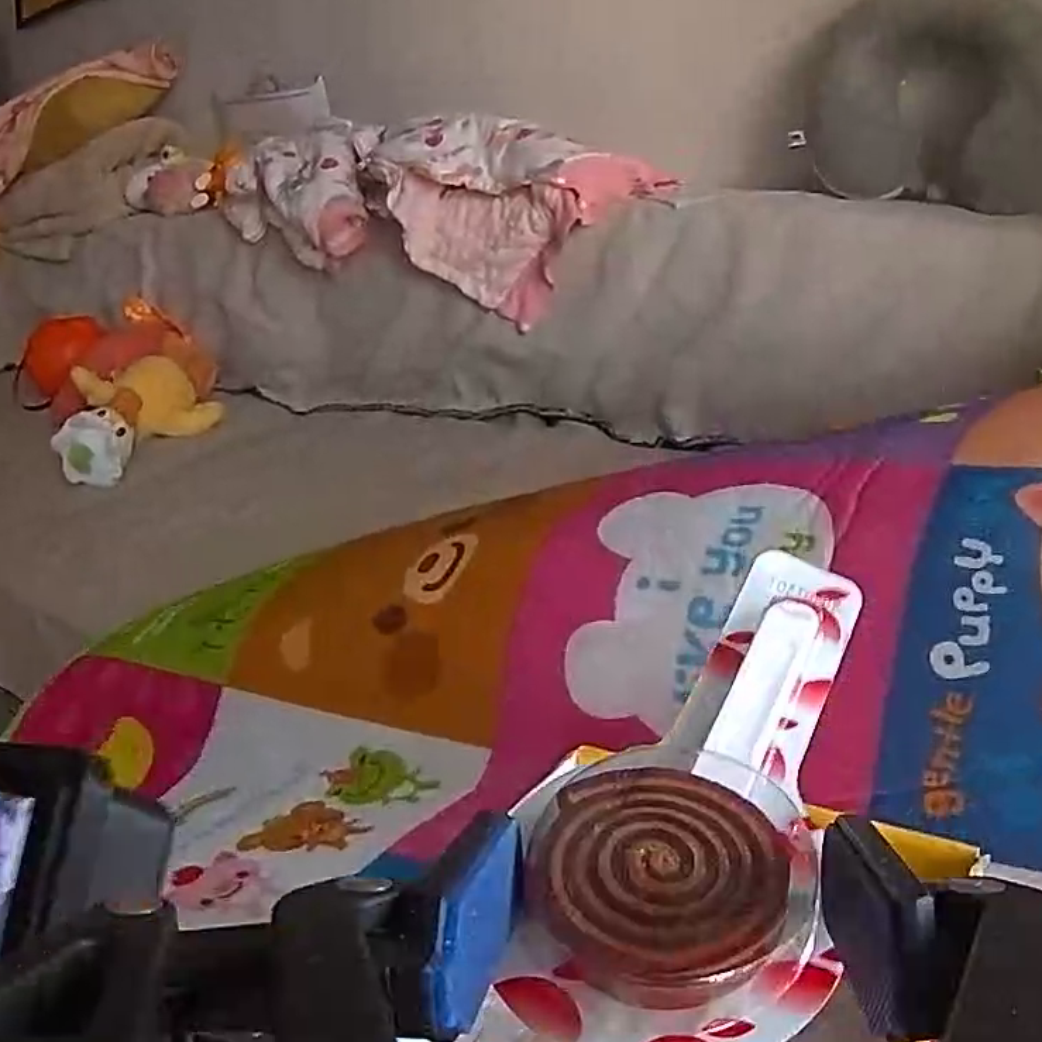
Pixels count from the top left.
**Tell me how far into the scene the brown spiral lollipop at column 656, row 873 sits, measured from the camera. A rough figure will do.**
roughly 13 centimetres

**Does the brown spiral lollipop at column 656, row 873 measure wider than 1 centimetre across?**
yes

